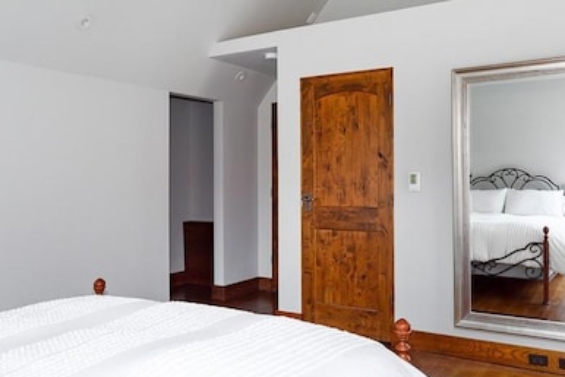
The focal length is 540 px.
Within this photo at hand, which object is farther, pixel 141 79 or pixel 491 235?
pixel 141 79

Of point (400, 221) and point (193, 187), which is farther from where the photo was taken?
point (193, 187)

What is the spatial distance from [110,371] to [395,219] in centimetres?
273

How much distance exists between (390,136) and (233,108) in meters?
2.13

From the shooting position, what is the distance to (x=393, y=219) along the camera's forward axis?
12.4 feet

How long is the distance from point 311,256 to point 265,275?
5.77ft

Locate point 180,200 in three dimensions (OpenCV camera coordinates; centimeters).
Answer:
(-114, 14, 614)

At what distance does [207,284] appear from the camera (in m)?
5.78

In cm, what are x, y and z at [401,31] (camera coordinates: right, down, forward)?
(83, -109, 372)

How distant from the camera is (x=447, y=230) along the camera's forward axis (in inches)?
139

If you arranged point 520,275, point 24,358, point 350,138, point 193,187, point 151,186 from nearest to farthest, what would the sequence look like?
1. point 24,358
2. point 520,275
3. point 350,138
4. point 151,186
5. point 193,187

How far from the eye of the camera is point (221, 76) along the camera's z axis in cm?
503

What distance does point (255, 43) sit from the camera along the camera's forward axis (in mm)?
4464

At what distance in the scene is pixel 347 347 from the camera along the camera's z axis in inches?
63.8

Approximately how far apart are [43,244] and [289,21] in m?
2.90

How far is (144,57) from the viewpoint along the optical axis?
4272 mm

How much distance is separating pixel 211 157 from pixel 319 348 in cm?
472

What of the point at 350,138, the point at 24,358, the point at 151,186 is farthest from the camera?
the point at 151,186

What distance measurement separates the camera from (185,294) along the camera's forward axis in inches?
217

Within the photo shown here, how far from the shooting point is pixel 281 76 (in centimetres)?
427

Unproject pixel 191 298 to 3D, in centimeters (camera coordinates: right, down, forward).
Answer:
(-89, 107, 528)

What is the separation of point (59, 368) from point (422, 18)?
3.17 metres

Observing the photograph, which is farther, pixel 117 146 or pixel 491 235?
pixel 117 146
